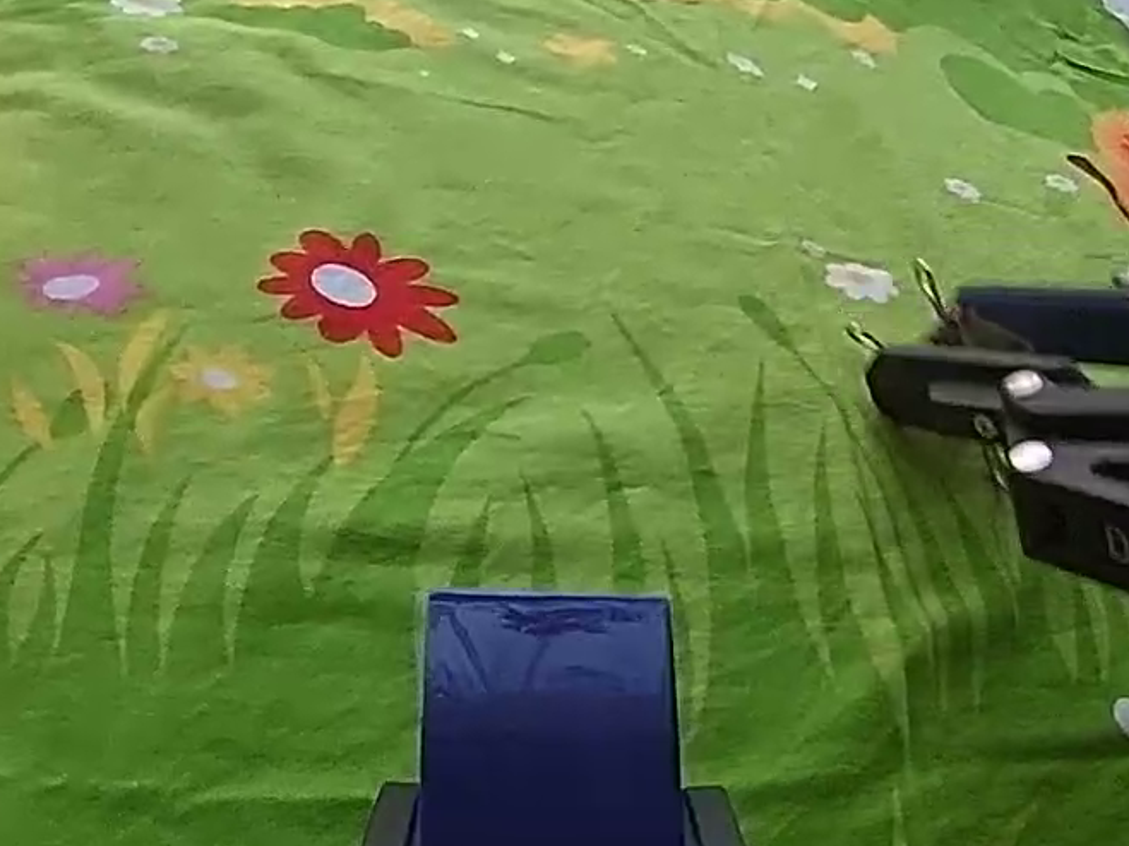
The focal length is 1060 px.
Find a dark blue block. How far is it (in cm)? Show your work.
Pixel: (549, 703)
Edge pixels: (420, 808), (684, 808)
Span in the image = 684 - 420 = 264 px
True span ≈ 2.8 cm
Depth = focal length × true span / span in the image = 1060 × 2.8 / 264 = 11.2 cm
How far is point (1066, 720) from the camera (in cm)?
19.9
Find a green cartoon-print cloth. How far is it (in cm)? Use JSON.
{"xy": [16, 177], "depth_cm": 20.7}
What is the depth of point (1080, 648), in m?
0.209
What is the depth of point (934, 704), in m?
0.193
